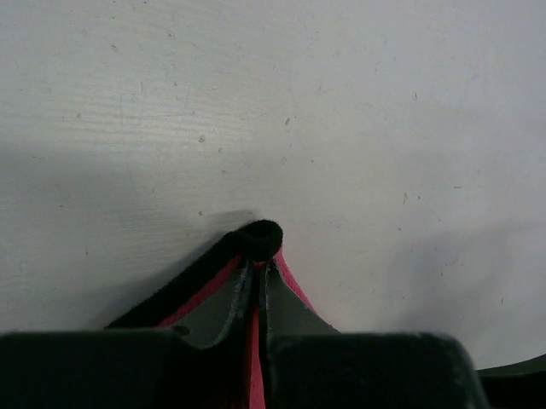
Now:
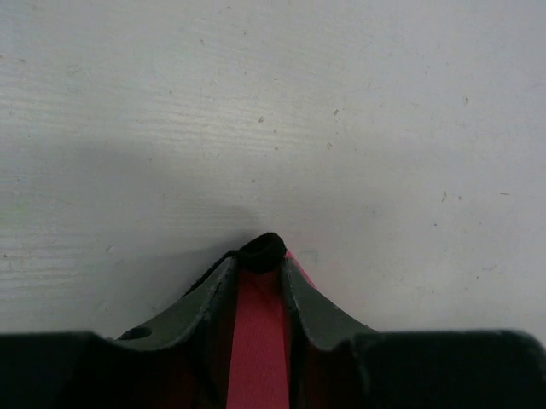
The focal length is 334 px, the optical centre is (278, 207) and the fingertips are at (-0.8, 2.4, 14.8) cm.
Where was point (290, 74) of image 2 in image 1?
[230, 82]
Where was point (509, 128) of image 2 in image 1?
[456, 121]
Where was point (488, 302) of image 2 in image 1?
[453, 297]
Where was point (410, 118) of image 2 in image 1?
[365, 120]
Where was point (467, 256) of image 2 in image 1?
[430, 254]
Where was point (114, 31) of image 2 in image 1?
out of view
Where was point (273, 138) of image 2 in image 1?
[219, 159]
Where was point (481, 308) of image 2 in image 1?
[448, 304]
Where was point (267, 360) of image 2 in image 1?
out of view
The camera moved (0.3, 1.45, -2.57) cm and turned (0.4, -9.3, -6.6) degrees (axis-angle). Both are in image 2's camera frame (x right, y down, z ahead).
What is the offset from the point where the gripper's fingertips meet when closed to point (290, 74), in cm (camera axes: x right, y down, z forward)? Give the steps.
In image 1: (230, 82)
Lens distortion: small
Corrected for the turn = (230, 82) rotated by (-0.4, 9.3, 6.6) degrees = (299, 84)
Parallax in y = 84 - 74 = 10 px
Pixels from centre = 84 - 207 = -123 px
Depth = (focal length × move down - pixels from centre × move ahead) / parallax = (334 × 1.45 - (-123) × (-2.57)) / 10 = (484.3 - 316.11) / 10 = 168.19 / 10 = 16.8 cm
Right of the camera = (x - centre x) × depth / focal length = (290 - 278) × 16.8 / 334 = 0.6 cm
Down from the camera = (y - centre y) × depth / focal length = (74 - 207) × 16.8 / 334 = -6.7 cm
Offset = (right, down, depth) - fingertips = (0.6, -6.7, 16.8) - (-0.8, 2.4, 14.8) = (1.4, -9.1, 2.0) cm
If I closed now, would that point be between the fingertips? no
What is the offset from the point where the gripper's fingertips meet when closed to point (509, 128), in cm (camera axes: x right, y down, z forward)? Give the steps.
In image 1: (456, 121)
Lens distortion: small
Corrected for the turn = (456, 121) rotated by (-0.4, 9.3, 6.6) degrees = (543, 141)
Parallax in x = 543 - 509 = 34 px
Pixels from centre = 543 - 278 = 265 px
Depth = (focal length × move right - pixels from centre × move ahead) / parallax = (334 × 0.3 - 265 × (-2.57)) / 34 = (100.2 - (-681.05)) / 34 = 781.25 / 34 = 23.0 cm
Right of the camera ≈ 16.2 cm
Down from the camera ≈ -5.5 cm
Offset = (right, down, depth) - fingertips = (16.2, -5.5, 23.0) - (-0.8, 2.4, 14.8) = (17.0, -7.9, 8.2) cm
If I closed now, would that point be between the fingertips? no
